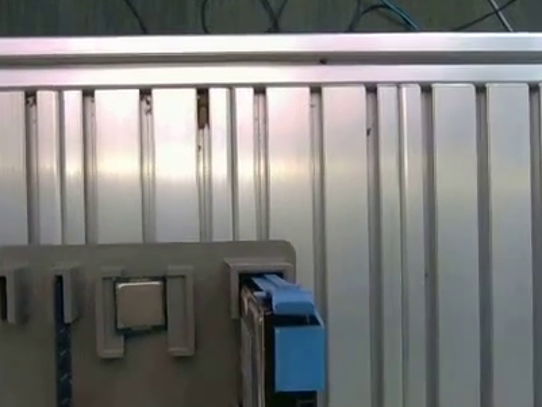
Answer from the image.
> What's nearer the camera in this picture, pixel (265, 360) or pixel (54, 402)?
Pixel (265, 360)
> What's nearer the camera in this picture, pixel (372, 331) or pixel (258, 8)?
Pixel (372, 331)
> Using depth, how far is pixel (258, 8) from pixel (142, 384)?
106.6cm
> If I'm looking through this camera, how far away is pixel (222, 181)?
37.7cm
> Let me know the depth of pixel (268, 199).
38.1cm
